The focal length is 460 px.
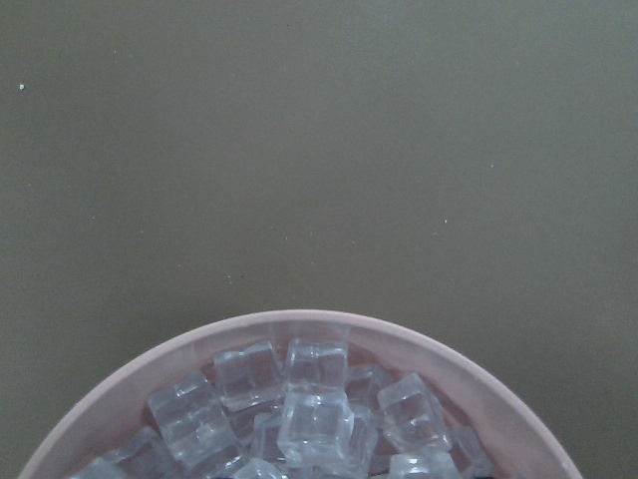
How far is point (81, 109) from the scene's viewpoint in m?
0.27

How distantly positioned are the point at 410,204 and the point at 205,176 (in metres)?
0.11

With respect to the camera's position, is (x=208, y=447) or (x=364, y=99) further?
(x=364, y=99)

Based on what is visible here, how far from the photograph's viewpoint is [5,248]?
25.2cm

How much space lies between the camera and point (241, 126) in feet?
0.86

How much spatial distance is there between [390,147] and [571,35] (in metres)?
0.13

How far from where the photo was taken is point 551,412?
0.24 metres

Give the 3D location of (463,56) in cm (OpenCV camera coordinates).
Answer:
(8.3, -10.8, 26.9)

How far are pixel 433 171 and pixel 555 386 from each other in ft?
0.42

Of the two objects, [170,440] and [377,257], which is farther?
[377,257]

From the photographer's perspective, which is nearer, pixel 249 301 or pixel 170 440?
pixel 170 440

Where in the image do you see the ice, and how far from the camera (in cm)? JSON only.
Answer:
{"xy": [314, 419], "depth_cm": 18.0}

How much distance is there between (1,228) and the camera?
0.25 metres

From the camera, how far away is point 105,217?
0.26m

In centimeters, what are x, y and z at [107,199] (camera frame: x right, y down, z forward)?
(-11.7, -2.4, 25.7)

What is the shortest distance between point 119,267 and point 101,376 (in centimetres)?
5.7

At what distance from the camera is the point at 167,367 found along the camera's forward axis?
0.17 meters

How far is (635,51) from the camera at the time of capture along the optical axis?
0.880 ft
